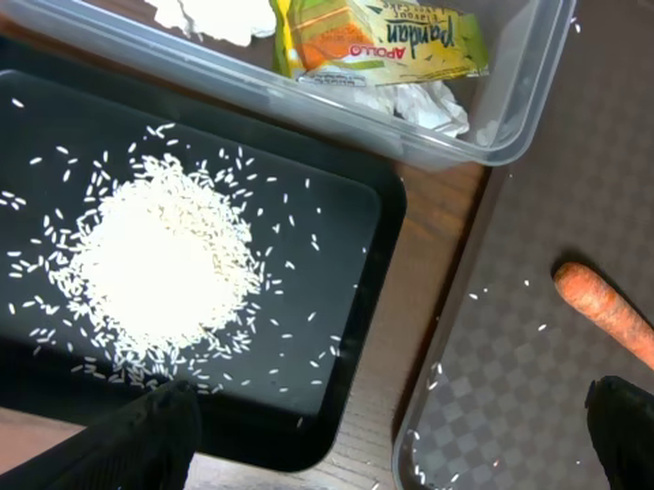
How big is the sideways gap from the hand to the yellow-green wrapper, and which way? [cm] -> 0.6 cm to the left.
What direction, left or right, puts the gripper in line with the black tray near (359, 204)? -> Left.
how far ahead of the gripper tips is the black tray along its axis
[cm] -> Roughly 20.5 cm.
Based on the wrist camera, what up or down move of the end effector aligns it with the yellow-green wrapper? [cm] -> 7.1 cm up.
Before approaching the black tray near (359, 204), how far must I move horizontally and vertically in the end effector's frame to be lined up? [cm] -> 2.1 cm to the left, 3.2 cm down.
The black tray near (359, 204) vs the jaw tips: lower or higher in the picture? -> Higher.
